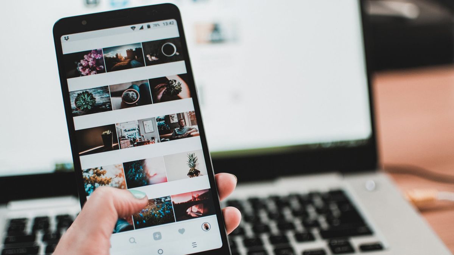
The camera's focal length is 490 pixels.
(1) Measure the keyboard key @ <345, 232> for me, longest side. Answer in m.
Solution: 0.036 meters
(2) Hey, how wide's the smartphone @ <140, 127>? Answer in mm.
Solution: 85 millimeters
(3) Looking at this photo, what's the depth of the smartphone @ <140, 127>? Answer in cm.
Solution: 31.1 centimeters
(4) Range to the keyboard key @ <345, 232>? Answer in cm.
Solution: 33.8 centimeters
